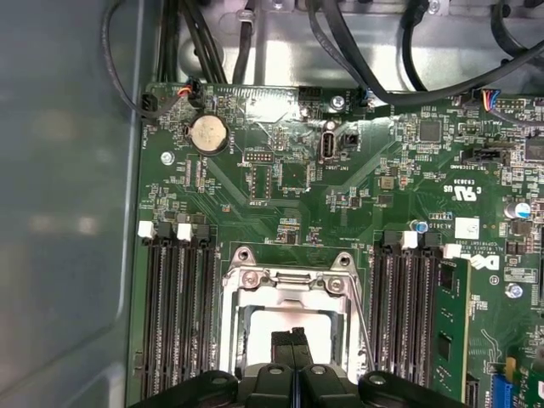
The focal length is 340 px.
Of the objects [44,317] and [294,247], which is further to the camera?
[294,247]

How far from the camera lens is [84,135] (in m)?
0.143

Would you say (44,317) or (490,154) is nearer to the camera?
(44,317)

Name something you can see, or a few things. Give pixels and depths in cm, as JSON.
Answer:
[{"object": "cpu cover", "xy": [293, 285], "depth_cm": 18.1}]

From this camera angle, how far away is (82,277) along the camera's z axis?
5.79 inches

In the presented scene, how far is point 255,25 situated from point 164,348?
0.652 ft

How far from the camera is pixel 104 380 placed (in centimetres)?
17.4

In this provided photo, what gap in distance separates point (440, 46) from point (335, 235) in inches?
5.18

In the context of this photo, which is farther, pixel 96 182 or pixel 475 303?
pixel 475 303

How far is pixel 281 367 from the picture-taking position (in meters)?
0.111

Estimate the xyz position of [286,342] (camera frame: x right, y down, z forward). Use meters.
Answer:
(0.007, 0.056, 0.139)

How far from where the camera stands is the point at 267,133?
0.190m

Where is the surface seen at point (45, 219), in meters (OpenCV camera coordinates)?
(-0.082, 0.004, 0.122)

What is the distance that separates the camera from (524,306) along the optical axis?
0.596 ft

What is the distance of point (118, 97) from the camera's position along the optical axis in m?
0.170

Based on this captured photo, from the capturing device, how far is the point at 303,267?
186mm

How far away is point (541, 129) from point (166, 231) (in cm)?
21.1

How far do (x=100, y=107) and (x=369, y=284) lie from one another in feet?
0.530
